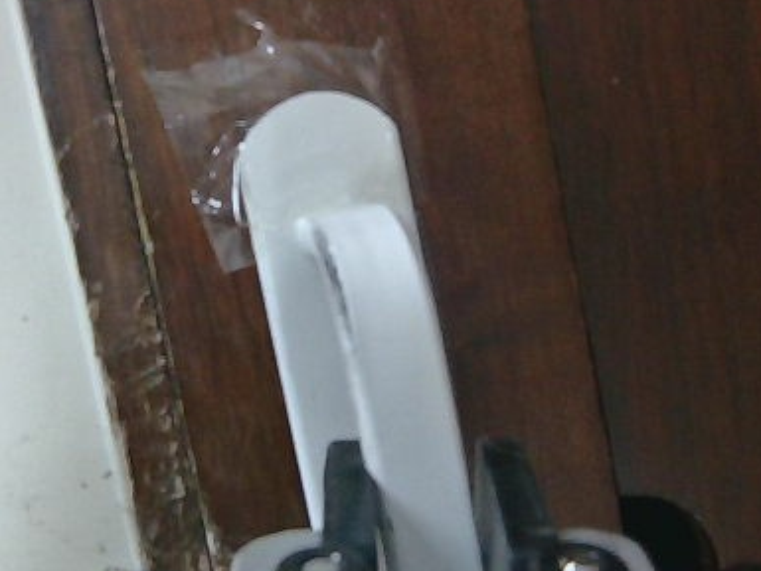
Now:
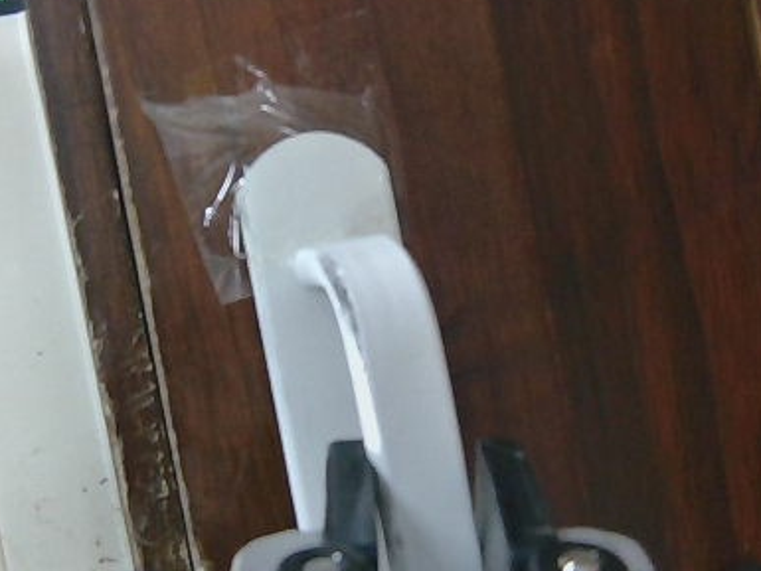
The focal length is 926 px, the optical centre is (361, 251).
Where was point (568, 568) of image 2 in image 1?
on the gripper
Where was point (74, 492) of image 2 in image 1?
[71, 489]
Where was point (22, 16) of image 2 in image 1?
out of view
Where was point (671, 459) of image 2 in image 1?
out of view
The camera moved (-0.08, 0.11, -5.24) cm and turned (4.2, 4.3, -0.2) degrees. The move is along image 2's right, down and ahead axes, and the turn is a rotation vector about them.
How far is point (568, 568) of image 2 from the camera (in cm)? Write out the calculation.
Same point in image 1: it moves with the camera, so can't triangulate
Estimated depth ≈ 10.8 cm
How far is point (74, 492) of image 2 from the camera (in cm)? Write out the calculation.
Same point in image 1: (71, 489)
Lens distortion: small
Corrected for the turn = (71, 489) rotated by (-4.2, -4.3, 0.2) degrees = (-16, 569)
Shift in x = -16 - 74 = -90 px
Pixels from centre = -16 - 361 = -377 px
Depth = (focal length · move right - pixels from centre · move ahead) / shift = (926 · (-0.08) - (-377) · (-5.24)) / (-90) = (-74.08 - 1975.48) / (-90) = -2049.56 / (-90) = 22.8 cm
